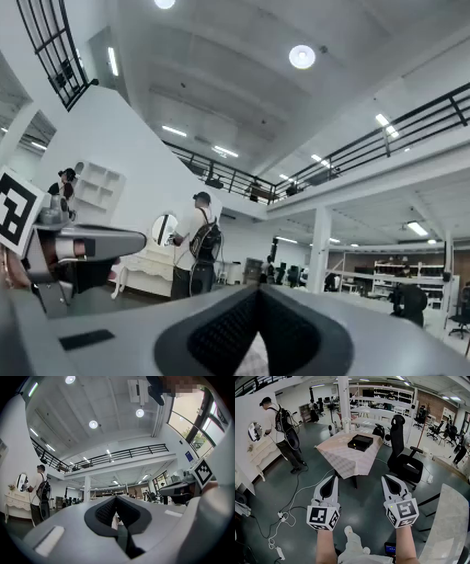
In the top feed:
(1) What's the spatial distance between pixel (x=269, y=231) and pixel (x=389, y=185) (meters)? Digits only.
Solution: 5.208
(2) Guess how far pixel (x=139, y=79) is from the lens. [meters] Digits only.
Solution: 5.769
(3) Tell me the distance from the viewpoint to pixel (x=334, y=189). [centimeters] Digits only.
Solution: 274.2
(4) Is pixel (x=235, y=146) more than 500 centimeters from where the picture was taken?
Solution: yes
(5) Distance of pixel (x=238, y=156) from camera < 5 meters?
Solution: no
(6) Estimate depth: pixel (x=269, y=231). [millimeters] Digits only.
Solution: 6525
